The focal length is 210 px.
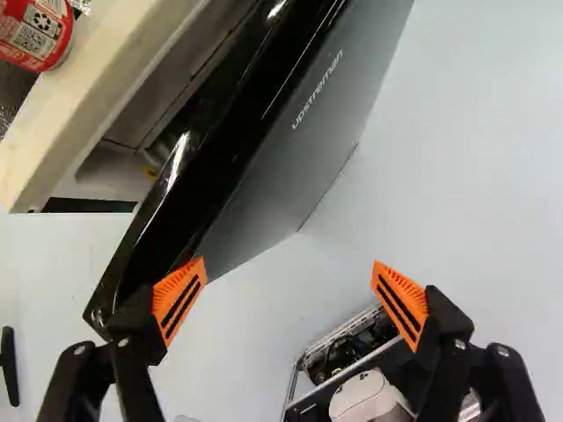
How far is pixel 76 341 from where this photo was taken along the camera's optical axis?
1.15 meters

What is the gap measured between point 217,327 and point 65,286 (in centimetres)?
96.8

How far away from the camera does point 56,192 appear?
0.616 ft

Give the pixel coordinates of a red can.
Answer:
[35, 33]

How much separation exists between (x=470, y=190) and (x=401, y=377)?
698 millimetres

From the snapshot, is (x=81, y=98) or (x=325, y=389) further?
(x=325, y=389)

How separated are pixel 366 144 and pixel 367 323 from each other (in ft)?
2.31

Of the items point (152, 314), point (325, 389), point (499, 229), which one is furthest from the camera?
point (499, 229)

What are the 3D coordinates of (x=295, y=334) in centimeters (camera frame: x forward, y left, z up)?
(91.1, -2.2, -49.7)

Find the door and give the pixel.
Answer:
(291, 150)

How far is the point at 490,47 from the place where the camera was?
759mm

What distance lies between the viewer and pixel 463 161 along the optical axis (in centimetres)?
78.8

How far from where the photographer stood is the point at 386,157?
2.759 ft

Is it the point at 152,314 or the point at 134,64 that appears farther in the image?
the point at 134,64

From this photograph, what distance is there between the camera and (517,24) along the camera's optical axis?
2.407 ft

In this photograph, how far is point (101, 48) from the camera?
0.14 metres

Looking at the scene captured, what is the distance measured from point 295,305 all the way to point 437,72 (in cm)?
109.7

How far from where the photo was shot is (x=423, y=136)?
0.81 m

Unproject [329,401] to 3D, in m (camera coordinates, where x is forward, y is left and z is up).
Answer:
(0.584, -0.111, -0.510)
